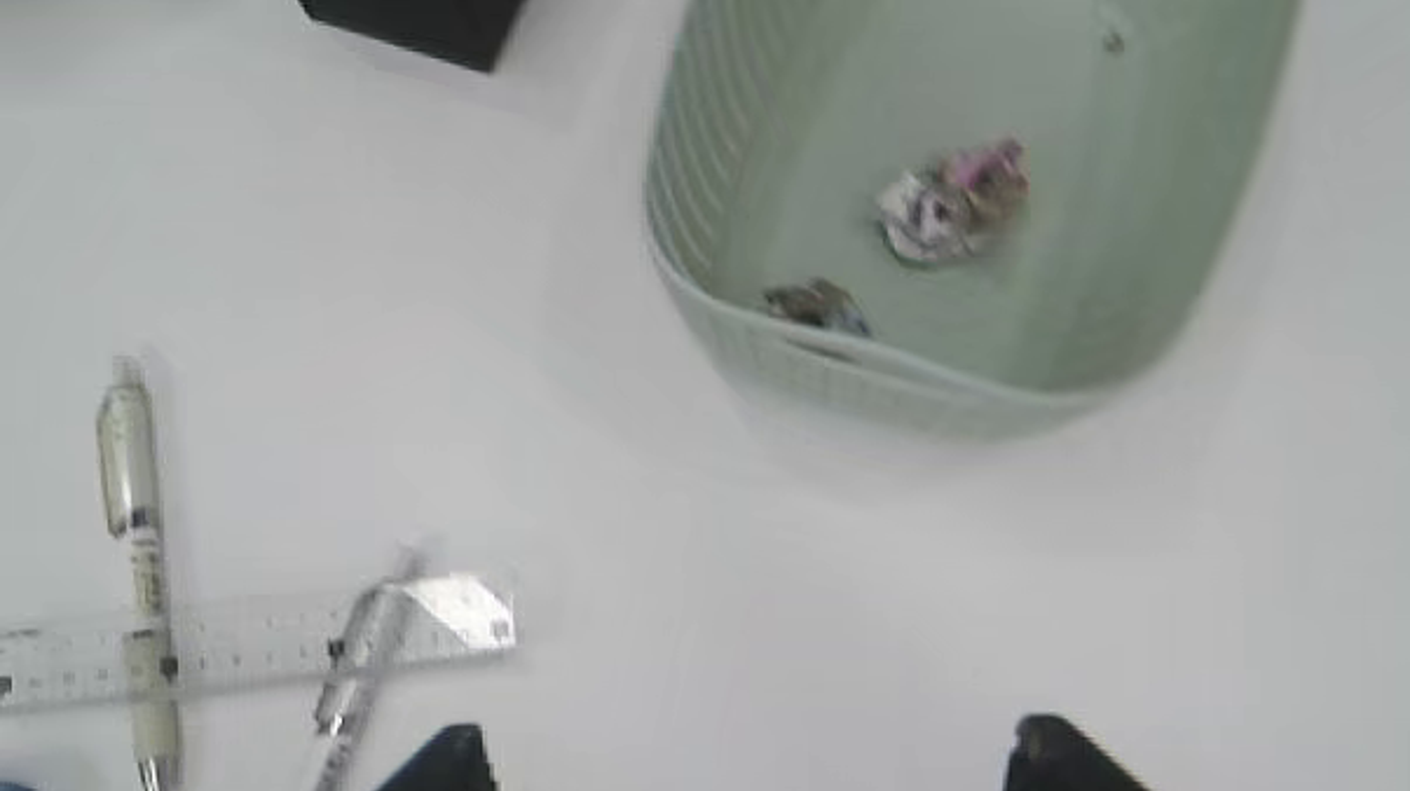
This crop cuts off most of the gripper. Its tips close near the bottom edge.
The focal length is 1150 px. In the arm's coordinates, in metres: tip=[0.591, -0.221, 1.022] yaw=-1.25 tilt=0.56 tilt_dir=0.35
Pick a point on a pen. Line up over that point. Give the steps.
Pen: at (127, 438)
Going straight down, the gripper lands at: (741, 697)
Offset right in the image ≈ -0.198 m
Offset up in the image ≈ 0.086 m
Image right, in the arm's axes = (cos(yaw), sin(yaw)) = (cos(-1.25), sin(-1.25)) = (0.315, -0.949)
Image up, in the arm's axes = (-sin(yaw), cos(yaw)) = (0.949, 0.315)
Move = offset right · image right + offset up · image up = -0.198 · (0.315, -0.949) + 0.086 · (0.949, 0.315) = (0.019, 0.215) m
Goal = tip + move = (0.591, -0.221) + (0.019, 0.215) = (0.610, -0.006) m
Length of the move = √(0.019² + 0.215²) = 0.216 m
Lined up before moving (within 0.02 m)? 0.216 ≥ 0.02, so no
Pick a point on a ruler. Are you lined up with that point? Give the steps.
Ruler: at (258, 640)
Going straight down, the gripper lands at: (741, 697)
Offset right in the image ≈ -0.148 m
Offset up in the image ≈ 0.020 m
Image right, in the arm's axes = (cos(yaw), sin(yaw)) = (cos(-1.25), sin(-1.25)) = (0.315, -0.949)
Image up, in the arm's axes = (-sin(yaw), cos(yaw)) = (0.949, 0.315)
Move = offset right · image right + offset up · image up = -0.148 · (0.315, -0.949) + 0.020 · (0.949, 0.315) = (-0.028, 0.147) m
Goal = tip + move = (0.591, -0.221) + (-0.028, 0.147) = (0.563, -0.074) m
Length of the move = √((-0.028)² + 0.147²) = 0.150 m
Lined up (within 0.02 m)? 0.150 ≥ 0.02, so no
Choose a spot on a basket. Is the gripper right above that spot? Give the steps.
Basket: at (804, 99)
Going straight down, the gripper lands at: (741, 697)
Offset right in the image ≈ 0.024 m
Offset up in the image ≈ 0.206 m
Image right, in the arm's axes = (cos(yaw), sin(yaw)) = (cos(-1.25), sin(-1.25)) = (0.315, -0.949)
Image up, in the arm's axes = (-sin(yaw), cos(yaw)) = (0.949, 0.315)
Move = offset right · image right + offset up · image up = 0.024 · (0.315, -0.949) + 0.206 · (0.949, 0.315) = (0.203, 0.042) m
Goal = tip + move = (0.591, -0.221) + (0.203, 0.042) = (0.794, -0.179) m
Length of the move = √(0.203² + 0.042²) = 0.207 m
Lined up (within 0.02 m)? 0.207 ≥ 0.02, so no
